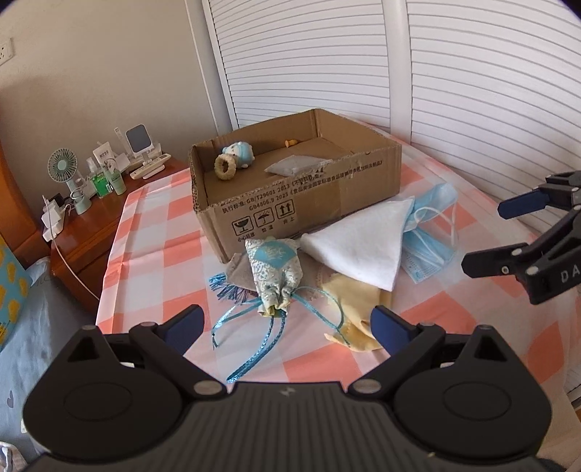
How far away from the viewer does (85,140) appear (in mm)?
711

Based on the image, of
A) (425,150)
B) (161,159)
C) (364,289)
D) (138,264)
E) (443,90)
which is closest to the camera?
(364,289)

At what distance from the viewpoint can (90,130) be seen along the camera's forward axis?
708 mm

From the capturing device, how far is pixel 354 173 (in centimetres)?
29.6

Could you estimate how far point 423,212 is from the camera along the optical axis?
0.233 m

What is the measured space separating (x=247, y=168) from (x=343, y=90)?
1.174 feet

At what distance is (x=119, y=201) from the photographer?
63.5 centimetres

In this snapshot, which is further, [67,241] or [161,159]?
[161,159]

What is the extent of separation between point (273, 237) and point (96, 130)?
0.882 metres

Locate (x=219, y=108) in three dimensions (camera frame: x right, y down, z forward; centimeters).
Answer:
(-28.3, -56.8, 100.8)

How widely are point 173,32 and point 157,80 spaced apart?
0.213 m

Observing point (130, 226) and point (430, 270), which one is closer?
point (430, 270)

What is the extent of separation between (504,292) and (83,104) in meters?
1.156

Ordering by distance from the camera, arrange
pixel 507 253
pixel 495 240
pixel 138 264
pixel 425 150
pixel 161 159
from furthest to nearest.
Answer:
pixel 161 159 > pixel 425 150 > pixel 138 264 > pixel 495 240 > pixel 507 253

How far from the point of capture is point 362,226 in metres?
0.255

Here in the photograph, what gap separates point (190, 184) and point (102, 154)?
0.360 meters

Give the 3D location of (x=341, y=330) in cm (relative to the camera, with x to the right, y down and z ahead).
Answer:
(4.3, 6.8, 20.2)

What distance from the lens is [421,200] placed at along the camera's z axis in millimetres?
238

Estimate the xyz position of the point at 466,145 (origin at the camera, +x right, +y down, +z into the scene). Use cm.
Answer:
(34.0, -18.8, 40.5)

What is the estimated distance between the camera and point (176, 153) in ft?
3.275

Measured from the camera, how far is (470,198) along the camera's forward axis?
0.316m

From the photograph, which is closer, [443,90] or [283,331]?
[283,331]
